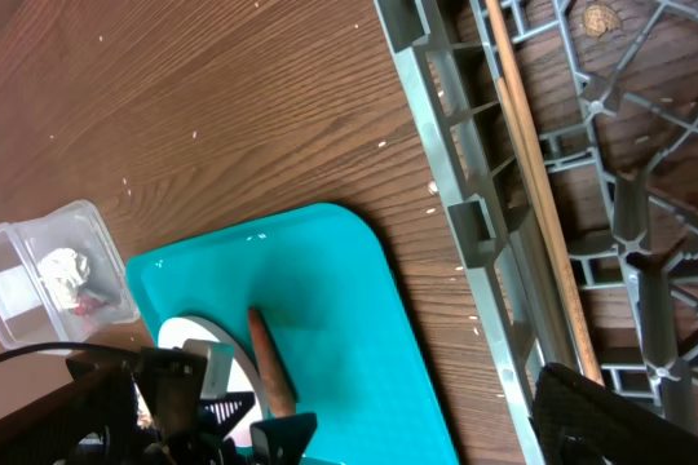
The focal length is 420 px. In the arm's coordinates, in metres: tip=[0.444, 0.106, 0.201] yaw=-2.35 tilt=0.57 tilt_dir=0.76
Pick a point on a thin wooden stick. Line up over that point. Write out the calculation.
Thin wooden stick: at (513, 96)
Going straight down, the gripper lands at: (479, 218)
Offset right in the picture ≈ -0.006 m (measured parallel to the ground, though from here the point appears right of the landing spot)
Offset up in the picture ≈ 0.047 m
Picture right, in the arm's axes = (cos(yaw), sin(yaw)) = (cos(-2.35), sin(-2.35)) = (-0.703, -0.711)
Picture up, in the arm's axes = (-sin(yaw), cos(yaw)) = (0.711, -0.703)
Move = offset right · picture right + offset up · picture up = -0.006 · (-0.703, -0.711) + 0.047 · (0.711, -0.703) = (0.038, -0.029) m
Target = tip + move = (0.444, 0.106) + (0.038, -0.029) = (0.482, 0.077) m
Length of the move = √(0.038² + (-0.029)²) = 0.048 m
Lined up before the move (within 0.02 m)? 0.048 ≥ 0.02, so no
